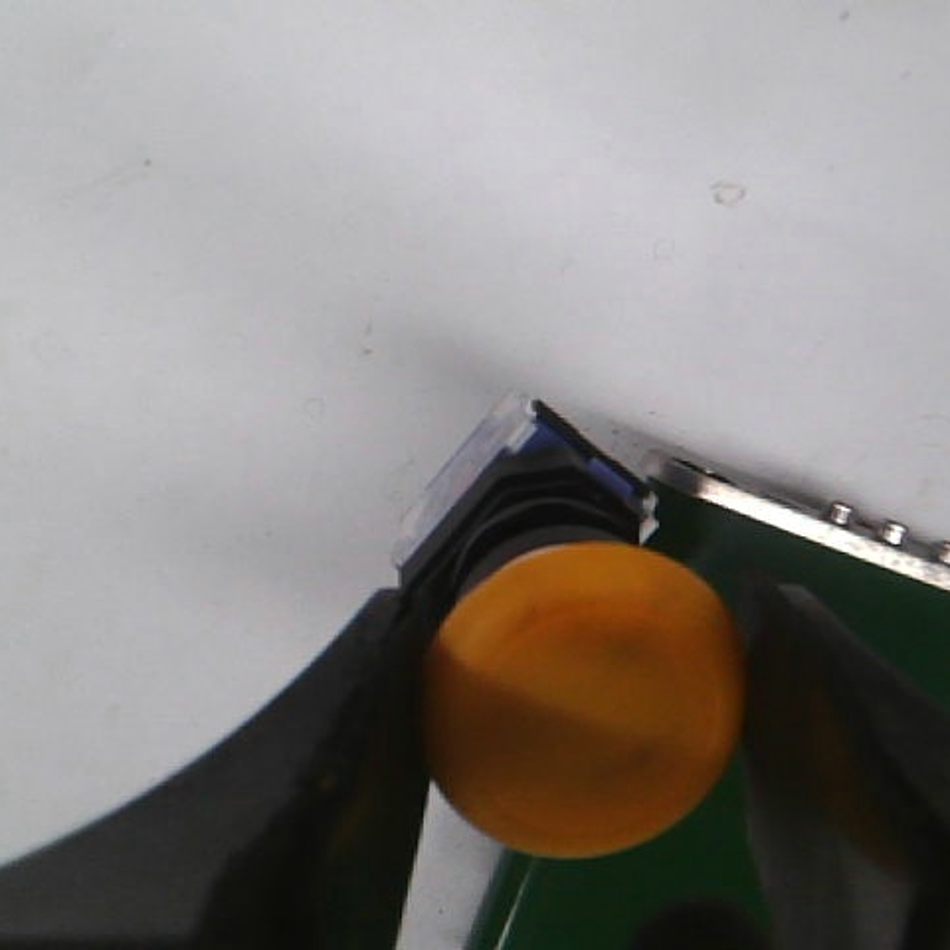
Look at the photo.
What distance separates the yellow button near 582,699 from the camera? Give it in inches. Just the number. 4
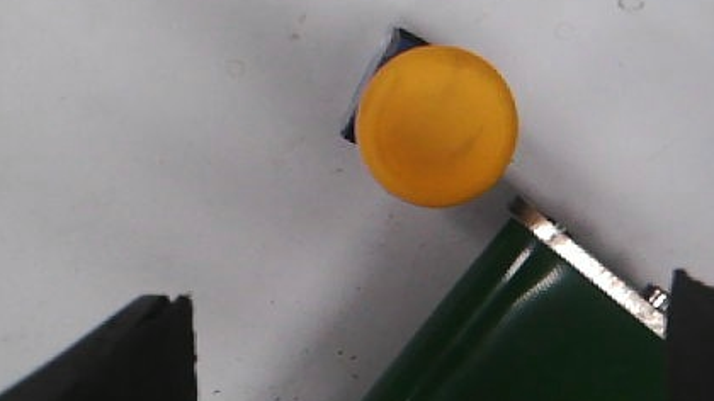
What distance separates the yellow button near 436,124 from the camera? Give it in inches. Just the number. 8
